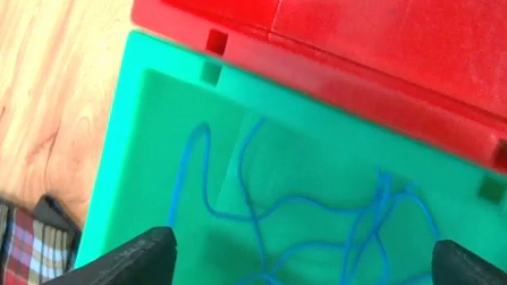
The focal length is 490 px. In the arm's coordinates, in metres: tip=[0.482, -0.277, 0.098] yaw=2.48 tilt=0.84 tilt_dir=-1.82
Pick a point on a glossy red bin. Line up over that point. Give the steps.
Glossy red bin: pixel (451, 8)
Where the gripper would land: (372, 208)
Error right in the image: about 0.030 m
Error up in the image: about 0.083 m
Image right, in the arm's axes = (cos(yaw), sin(yaw)) = (cos(2.48), sin(2.48)) = (-0.789, 0.614)
Image up, in the arm's axes = (-sin(yaw), cos(yaw)) = (-0.614, -0.789)
Move = error right * image right + error up * image up = 0.030 * (-0.789, 0.614) + 0.083 * (-0.614, -0.789) = (-0.075, -0.047) m
Target = tip + move = (0.482, -0.277) + (-0.075, -0.047) = (0.407, -0.324) m
Distance to move = sqrt((-0.075)^2 + (-0.047)^2) = 0.089 m
Lined up to begin with (within 0.02 m)? 0.089 >= 0.02, so no
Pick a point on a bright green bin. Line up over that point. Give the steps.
Bright green bin: pixel (144, 133)
Where the gripper would land: (372, 208)
Error right in the image: about -0.062 m
Error up in the image: about 0.033 m
Image right, in the arm's axes = (cos(yaw), sin(yaw)) = (cos(2.48), sin(2.48)) = (-0.789, 0.614)
Image up, in the arm's axes = (-sin(yaw), cos(yaw)) = (-0.614, -0.789)
Move = error right * image right + error up * image up = -0.062 * (-0.789, 0.614) + 0.033 * (-0.614, -0.789) = (0.029, -0.064) m
Target = tip + move = (0.482, -0.277) + (0.029, -0.064) = (0.511, -0.341) m
Distance to move = sqrt(0.029^2 + (-0.064)^2) = 0.070 m
Lined up to begin with (within 0.02 m)? 0.070 >= 0.02, so no
